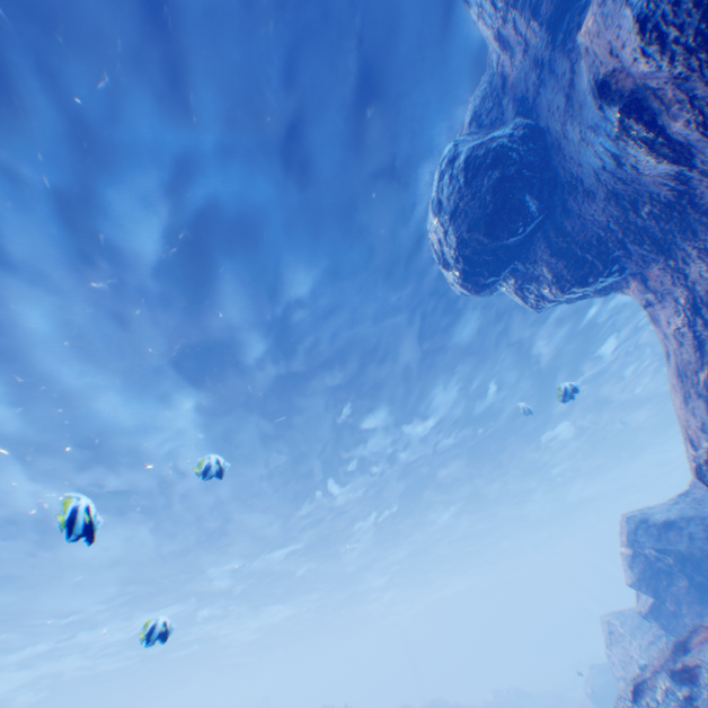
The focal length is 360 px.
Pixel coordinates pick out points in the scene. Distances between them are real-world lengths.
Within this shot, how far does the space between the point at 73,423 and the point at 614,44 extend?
1509 cm

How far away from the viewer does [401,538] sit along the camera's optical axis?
31.1m

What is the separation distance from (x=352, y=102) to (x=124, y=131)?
4.61 m

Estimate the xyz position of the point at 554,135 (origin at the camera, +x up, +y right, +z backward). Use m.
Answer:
(3.53, 3.24, -5.79)

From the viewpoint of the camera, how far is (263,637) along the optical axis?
136 ft

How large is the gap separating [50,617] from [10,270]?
23.4 m

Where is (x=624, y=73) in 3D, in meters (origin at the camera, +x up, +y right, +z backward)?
(3.13, 3.01, -3.99)

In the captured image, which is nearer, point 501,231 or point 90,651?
point 501,231

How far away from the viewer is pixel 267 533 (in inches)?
866

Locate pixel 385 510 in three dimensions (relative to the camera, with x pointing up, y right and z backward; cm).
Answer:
(-1089, 216, -2523)

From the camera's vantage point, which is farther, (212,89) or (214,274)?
(214,274)

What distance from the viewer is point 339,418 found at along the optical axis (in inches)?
625

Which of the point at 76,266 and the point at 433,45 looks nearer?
the point at 433,45

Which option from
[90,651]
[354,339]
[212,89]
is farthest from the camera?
[90,651]

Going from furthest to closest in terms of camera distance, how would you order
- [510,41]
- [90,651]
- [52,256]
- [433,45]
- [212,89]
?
[90,651], [52,256], [433,45], [212,89], [510,41]

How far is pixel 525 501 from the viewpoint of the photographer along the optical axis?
115 ft

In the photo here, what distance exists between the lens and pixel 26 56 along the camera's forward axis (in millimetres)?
5947

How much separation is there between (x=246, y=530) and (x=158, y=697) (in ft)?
154

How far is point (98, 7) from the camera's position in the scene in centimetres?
581

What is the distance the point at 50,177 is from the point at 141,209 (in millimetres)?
1574

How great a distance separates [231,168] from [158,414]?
8.59 meters

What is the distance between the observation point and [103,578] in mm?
19580

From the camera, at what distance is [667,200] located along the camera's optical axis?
4.90m
